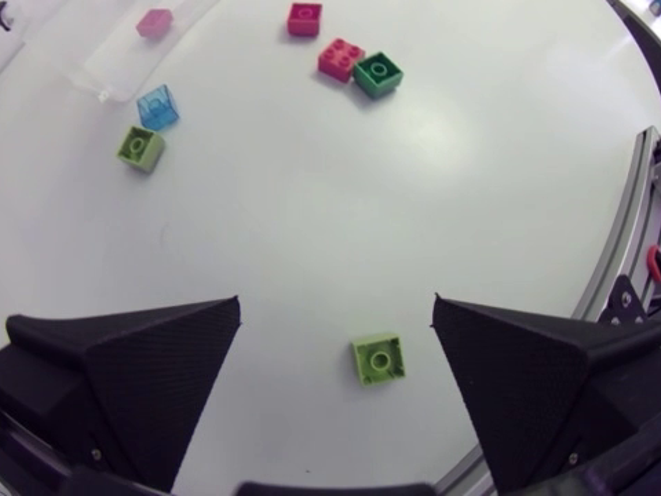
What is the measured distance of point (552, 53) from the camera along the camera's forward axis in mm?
278

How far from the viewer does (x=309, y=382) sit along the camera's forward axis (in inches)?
8.58

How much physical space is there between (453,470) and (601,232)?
282 mm

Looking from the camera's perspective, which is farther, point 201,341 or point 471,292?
point 471,292

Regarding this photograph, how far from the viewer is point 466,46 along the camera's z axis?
0.27 metres

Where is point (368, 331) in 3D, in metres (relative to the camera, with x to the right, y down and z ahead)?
(0.028, 0.062, 0.225)

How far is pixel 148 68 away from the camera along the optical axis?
24.9 cm

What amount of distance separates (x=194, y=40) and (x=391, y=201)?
0.27 m

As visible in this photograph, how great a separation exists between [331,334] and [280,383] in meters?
0.06

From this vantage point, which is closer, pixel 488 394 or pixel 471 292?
pixel 488 394

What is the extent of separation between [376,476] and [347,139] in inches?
11.12

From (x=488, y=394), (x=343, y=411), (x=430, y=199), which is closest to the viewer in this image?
(x=488, y=394)

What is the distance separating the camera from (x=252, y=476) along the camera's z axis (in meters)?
0.20

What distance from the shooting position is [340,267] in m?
0.23

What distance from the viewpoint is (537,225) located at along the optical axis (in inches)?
9.51

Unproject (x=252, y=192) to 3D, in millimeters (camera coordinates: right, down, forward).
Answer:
(-61, -43, 236)

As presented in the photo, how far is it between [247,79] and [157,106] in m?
0.09

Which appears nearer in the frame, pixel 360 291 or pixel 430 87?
pixel 360 291

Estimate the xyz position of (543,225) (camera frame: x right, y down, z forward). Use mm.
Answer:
(198, -18, 242)

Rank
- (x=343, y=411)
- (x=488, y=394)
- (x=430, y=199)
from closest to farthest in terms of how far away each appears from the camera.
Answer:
1. (x=488, y=394)
2. (x=343, y=411)
3. (x=430, y=199)

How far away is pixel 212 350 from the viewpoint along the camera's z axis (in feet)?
0.29

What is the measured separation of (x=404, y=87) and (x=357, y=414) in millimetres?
282

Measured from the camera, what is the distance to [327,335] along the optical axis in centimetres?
22.4
